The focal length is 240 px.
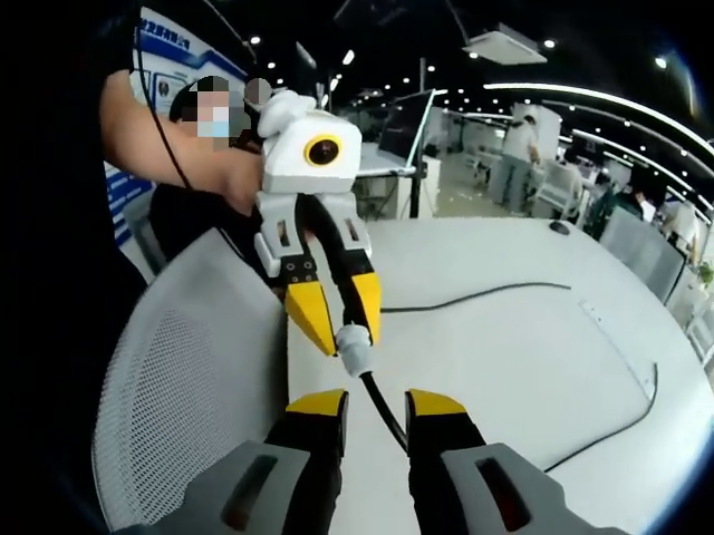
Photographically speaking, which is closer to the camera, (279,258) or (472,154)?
(279,258)

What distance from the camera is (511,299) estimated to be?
385 millimetres

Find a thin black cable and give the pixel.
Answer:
[383, 404]

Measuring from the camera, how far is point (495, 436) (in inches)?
7.61

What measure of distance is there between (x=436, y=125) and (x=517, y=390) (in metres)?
5.28

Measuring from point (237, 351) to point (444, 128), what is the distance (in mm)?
5385

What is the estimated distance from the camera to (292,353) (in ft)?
0.96

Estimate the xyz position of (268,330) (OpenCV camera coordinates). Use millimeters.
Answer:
(-148, 80, 325)

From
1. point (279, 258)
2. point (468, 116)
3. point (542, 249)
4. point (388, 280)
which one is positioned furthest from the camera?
point (468, 116)

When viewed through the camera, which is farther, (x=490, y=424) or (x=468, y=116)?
(x=468, y=116)

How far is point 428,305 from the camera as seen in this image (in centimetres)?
37.4

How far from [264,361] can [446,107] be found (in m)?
5.43

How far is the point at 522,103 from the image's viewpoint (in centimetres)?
283.6

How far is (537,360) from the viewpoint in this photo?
272 millimetres

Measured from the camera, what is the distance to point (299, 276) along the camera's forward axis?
0.14 metres

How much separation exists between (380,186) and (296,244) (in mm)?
2383

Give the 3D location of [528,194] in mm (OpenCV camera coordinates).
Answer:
(2207, -1134, 2553)

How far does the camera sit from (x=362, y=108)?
3.57 metres
